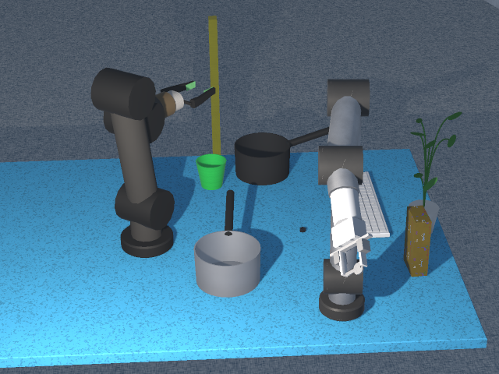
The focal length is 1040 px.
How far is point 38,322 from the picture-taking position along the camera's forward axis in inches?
99.53

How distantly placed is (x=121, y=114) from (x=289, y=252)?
1.985 ft

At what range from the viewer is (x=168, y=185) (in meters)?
3.123

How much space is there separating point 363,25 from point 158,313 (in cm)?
432.6

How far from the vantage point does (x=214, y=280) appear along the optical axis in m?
2.593

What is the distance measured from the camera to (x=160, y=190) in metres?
2.732

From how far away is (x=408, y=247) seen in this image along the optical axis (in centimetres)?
268.7

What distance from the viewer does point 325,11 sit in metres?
6.798

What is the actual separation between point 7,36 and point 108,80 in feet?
13.645

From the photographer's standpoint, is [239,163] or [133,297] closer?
[133,297]

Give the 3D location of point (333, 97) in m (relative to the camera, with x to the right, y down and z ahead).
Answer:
(0.187, -0.201, 2.313)

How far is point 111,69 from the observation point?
8.421ft

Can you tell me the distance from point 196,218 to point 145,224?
254mm

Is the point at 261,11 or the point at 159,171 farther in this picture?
the point at 261,11

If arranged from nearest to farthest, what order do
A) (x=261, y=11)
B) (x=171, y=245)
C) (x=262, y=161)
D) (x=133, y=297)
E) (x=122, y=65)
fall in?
(x=133, y=297)
(x=171, y=245)
(x=262, y=161)
(x=122, y=65)
(x=261, y=11)

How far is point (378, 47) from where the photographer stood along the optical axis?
623.3 centimetres

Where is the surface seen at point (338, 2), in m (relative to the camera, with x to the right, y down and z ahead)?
(0.597, -1.233, 6.942)
